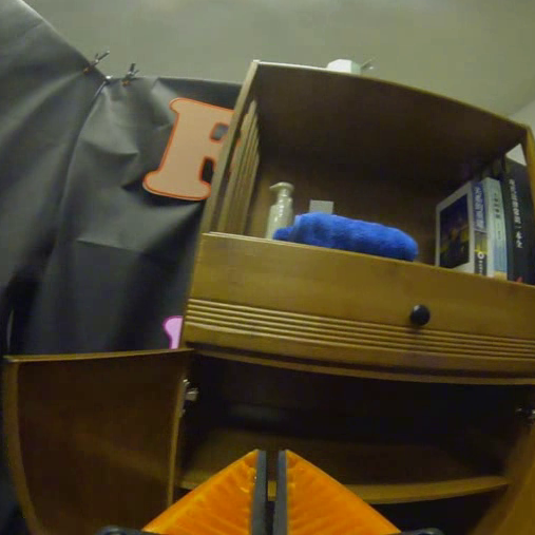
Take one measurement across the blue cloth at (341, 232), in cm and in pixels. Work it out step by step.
Actual size ≈ 16.7 cm
Edges: (292, 225), (416, 245)
Size in pixels = √((416 - 292)² + (245 - 225)²) = 126 px
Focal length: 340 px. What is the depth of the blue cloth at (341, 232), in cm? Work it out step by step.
Distance from the camera = focal length · actual size / size in pixels = 340 · 16.7 / 126 = 45.1 cm
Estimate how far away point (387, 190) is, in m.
0.77
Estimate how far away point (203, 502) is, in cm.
9.0
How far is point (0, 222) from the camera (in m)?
0.45
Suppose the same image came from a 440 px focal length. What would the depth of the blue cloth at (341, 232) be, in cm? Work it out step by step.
Distance from the camera = focal length · actual size / size in pixels = 440 · 16.7 / 126 = 58.3 cm
